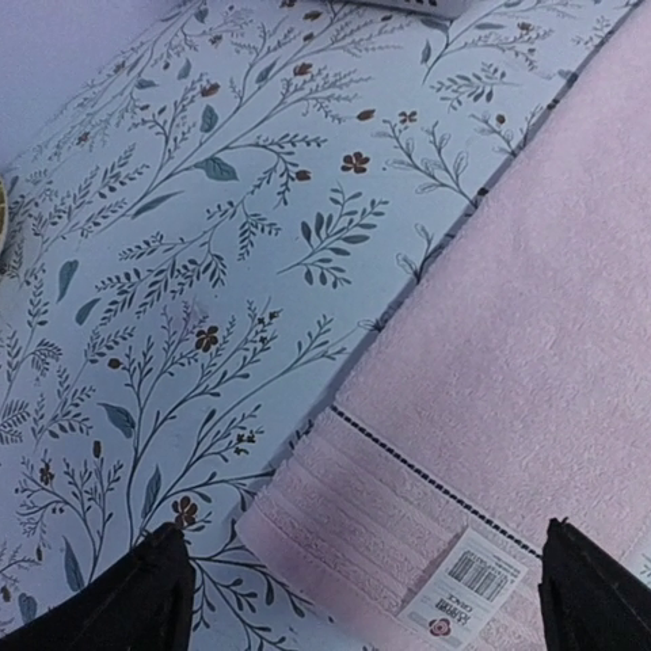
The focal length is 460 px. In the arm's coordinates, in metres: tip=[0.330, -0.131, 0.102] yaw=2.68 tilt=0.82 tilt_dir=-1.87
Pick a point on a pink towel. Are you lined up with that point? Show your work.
Pink towel: at (536, 389)
Where the gripper would land if lowered straight down: (407, 521)
Offset right in the image ≈ 0.059 m
Offset up in the image ≈ 0.055 m
Image right, in the arm's axes = (cos(yaw), sin(yaw)) = (cos(2.68), sin(2.68)) = (-0.895, 0.445)
Image up, in the arm's axes = (-sin(yaw), cos(yaw)) = (-0.445, -0.895)
Move = offset right × image right + offset up × image up = 0.059 × (-0.895, 0.445) + 0.055 × (-0.445, -0.895) = (-0.077, -0.023) m
New position = tip + move = (0.330, -0.131) + (-0.077, -0.023) = (0.253, -0.154) m
Length of the move = √((-0.077)² + (-0.023)²) = 0.080 m
Lined up (within 0.02 m)? 0.080 ≥ 0.02, so no
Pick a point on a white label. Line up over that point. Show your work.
White label: at (475, 579)
Where the gripper would land if lowered straight down: (407, 521)
Offset right in the image ≈ 0.028 m
Offset up in the image ≈ -0.027 m
Image right, in the arm's axes = (cos(yaw), sin(yaw)) = (cos(2.68), sin(2.68)) = (-0.895, 0.445)
Image up, in the arm's axes = (-sin(yaw), cos(yaw)) = (-0.445, -0.895)
Move = offset right × image right + offset up × image up = 0.028 × (-0.895, 0.445) + (-0.027) × (-0.445, -0.895) = (-0.013, 0.037) m
New position = tip + move = (0.330, -0.131) + (-0.013, 0.037) = (0.317, -0.094) m
Length of the move = √((-0.013)² + 0.037²) = 0.039 m
Lined up to begin with (within 0.02 m)? 0.039 ≥ 0.02, so no
